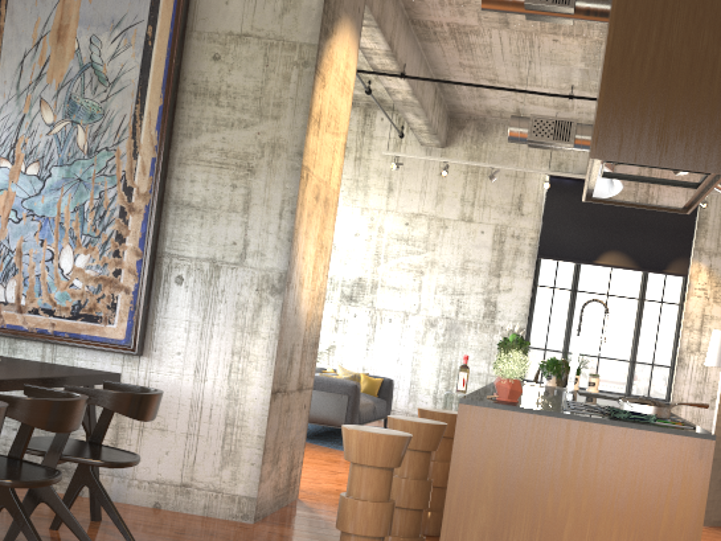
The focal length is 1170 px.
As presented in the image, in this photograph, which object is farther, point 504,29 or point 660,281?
point 660,281

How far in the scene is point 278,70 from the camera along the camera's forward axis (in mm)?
8698

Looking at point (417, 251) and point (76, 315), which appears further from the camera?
point (417, 251)

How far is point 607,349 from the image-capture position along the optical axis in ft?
62.9

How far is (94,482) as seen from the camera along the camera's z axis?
7.33 meters

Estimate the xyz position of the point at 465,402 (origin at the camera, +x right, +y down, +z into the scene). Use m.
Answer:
(0.51, 0.65, 5.70)

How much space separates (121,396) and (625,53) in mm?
3312

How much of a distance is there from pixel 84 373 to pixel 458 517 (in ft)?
9.70

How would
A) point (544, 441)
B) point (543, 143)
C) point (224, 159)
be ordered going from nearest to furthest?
point (544, 441) < point (224, 159) < point (543, 143)

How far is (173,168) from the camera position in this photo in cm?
878

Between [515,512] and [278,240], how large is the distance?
3.57 m

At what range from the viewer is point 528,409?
5.64 meters

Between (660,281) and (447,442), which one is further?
(660,281)

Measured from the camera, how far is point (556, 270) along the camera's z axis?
1942 cm

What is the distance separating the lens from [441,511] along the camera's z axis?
906cm

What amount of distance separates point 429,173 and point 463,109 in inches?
48.5

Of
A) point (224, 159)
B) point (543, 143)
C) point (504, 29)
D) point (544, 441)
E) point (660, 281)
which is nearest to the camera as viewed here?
point (544, 441)

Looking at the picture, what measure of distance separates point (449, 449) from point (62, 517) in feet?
11.2

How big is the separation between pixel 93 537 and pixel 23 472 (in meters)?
1.53

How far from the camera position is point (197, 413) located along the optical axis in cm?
863

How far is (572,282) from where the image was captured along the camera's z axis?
19.4 metres

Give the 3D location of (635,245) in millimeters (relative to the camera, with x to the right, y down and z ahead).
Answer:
(4507, -411, 19112)

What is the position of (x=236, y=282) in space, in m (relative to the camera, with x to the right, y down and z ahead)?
(-0.91, 0.09, 8.65)
